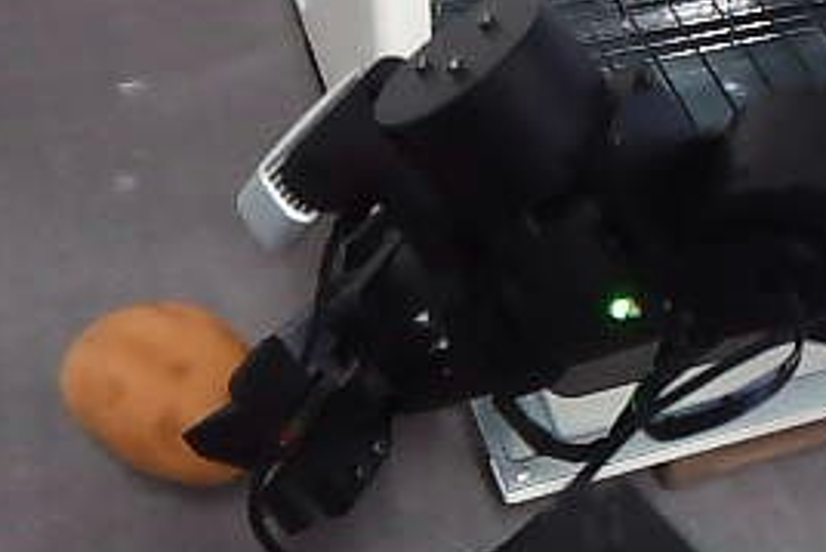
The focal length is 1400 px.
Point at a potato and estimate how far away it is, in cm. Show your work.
Position in the image: (149, 368)
Endpoints: (146, 474), (155, 304)
Apparent size = √((155 - 146)² + (474 - 304)²) = 170 px
Actual size ≈ 7.0 cm
Depth = focal length × actual size / apparent size = 1400 × 7.0 / 170 = 57.6 cm
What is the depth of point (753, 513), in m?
0.600
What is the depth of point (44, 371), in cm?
62.6
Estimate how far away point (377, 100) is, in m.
0.410
